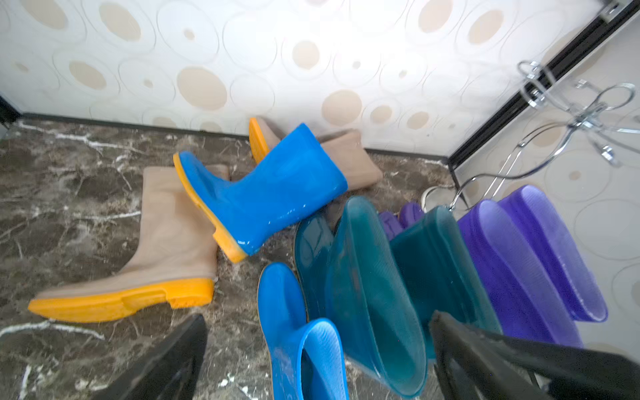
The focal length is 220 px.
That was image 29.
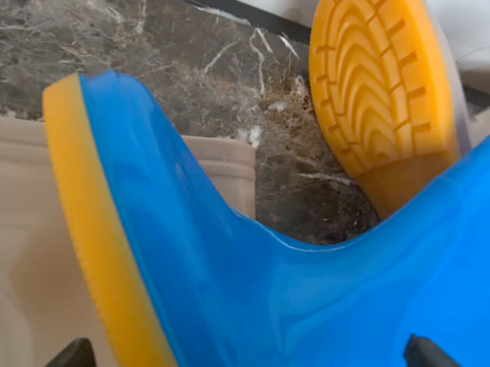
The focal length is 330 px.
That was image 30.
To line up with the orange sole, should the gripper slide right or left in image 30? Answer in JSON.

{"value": "right"}

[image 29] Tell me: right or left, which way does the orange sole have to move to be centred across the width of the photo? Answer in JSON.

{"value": "right"}

